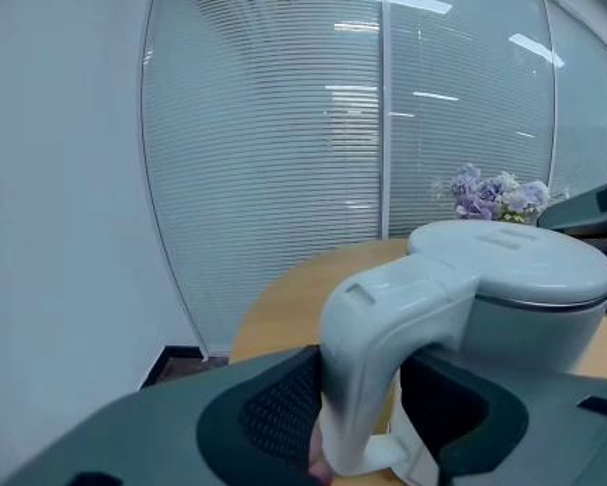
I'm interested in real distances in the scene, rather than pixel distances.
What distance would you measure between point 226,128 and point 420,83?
80.3cm

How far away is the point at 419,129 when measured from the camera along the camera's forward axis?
2.397ft

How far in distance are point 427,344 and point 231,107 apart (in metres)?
0.95

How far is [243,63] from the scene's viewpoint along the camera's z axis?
0.69 meters

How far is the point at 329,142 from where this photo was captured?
0.79 meters

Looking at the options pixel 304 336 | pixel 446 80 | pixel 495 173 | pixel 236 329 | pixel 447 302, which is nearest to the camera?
pixel 447 302

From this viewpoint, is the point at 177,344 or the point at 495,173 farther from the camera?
the point at 177,344

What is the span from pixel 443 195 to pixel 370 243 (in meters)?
0.51

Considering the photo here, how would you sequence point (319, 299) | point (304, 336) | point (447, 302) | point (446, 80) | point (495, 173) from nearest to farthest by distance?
point (447, 302) → point (304, 336) → point (319, 299) → point (446, 80) → point (495, 173)

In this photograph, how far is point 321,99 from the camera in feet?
2.38

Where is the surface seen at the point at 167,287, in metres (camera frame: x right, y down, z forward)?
(-0.703, 0.220, 1.044)

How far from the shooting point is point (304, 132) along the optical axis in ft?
2.55

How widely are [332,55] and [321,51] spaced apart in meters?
0.05

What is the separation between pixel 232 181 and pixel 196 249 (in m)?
0.36

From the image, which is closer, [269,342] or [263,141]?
[269,342]

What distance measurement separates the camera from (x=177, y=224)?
0.93 meters

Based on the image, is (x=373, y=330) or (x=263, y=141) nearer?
(x=373, y=330)

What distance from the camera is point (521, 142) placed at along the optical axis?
25.90 inches

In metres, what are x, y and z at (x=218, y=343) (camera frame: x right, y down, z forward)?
(-0.517, 0.578, 1.190)

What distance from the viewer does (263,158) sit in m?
0.82

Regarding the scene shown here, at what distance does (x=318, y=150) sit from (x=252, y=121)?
28.1 cm

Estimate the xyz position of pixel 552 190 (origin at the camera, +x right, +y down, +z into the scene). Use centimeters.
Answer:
(144.0, -33.3, 68.8)

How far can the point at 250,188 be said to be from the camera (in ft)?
2.85
